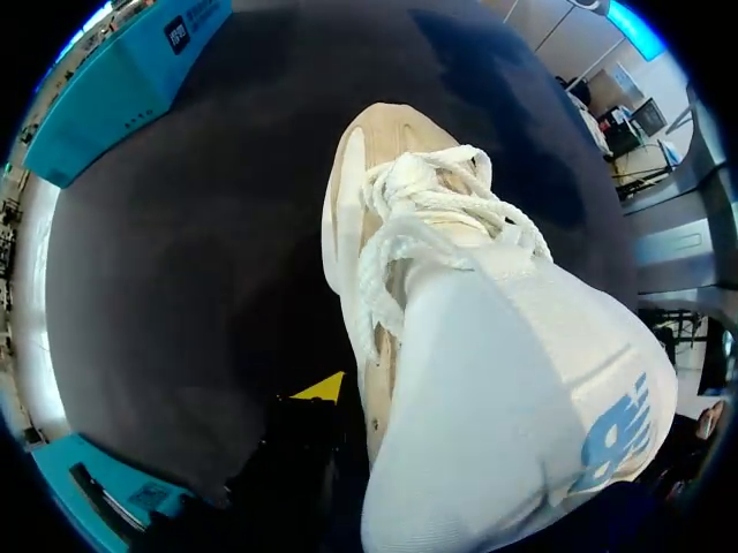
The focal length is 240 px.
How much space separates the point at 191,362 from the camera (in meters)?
0.143

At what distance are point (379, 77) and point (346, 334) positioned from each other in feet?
0.809

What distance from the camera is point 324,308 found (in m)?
0.158

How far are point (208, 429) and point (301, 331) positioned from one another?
0.122 metres

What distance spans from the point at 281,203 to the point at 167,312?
127mm

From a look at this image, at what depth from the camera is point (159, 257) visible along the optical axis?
0.482 ft

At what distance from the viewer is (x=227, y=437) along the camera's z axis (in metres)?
0.140

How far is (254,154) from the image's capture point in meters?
0.163

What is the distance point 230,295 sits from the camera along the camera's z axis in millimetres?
152

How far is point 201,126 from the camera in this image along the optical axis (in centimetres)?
16.0

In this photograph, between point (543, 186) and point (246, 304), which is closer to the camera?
point (246, 304)

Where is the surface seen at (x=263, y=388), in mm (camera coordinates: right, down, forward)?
(-73, 75, 148)

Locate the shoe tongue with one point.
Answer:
(407, 177)

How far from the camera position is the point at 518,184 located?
18.6 cm

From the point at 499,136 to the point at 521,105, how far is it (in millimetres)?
102

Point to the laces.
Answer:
[438,219]

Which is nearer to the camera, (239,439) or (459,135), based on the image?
(239,439)

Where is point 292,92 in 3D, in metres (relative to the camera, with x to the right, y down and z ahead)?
(-0.071, -0.181, 0.173)
